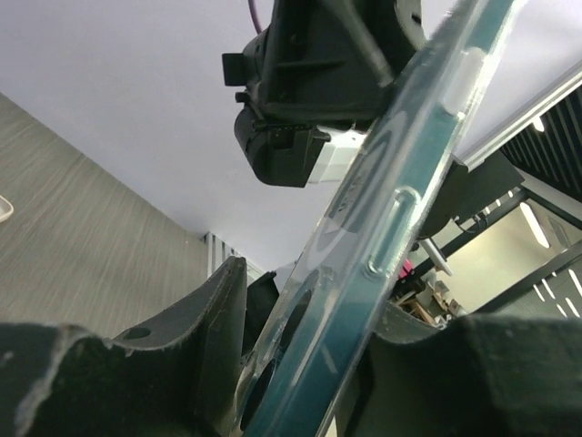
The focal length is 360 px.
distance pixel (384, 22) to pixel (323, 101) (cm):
7
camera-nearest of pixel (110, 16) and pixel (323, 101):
pixel (323, 101)
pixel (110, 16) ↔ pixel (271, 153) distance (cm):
47
